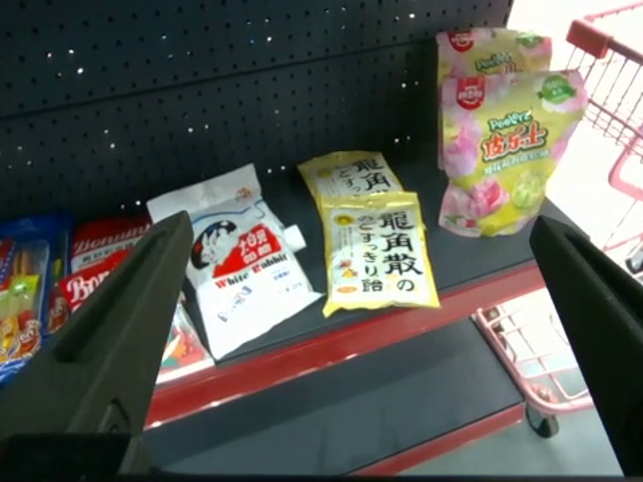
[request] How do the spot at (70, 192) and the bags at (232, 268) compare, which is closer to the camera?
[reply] The closer one is the bags at (232, 268).
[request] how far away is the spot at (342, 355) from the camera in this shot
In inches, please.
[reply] Maybe 19.9 inches.
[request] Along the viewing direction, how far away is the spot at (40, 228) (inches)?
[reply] Estimated at 22.4 inches.
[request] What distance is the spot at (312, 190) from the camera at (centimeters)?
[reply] Looks like 63.8 centimeters.
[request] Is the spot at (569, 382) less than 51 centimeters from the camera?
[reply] no
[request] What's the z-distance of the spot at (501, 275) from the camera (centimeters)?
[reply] Its depth is about 54.6 centimeters.
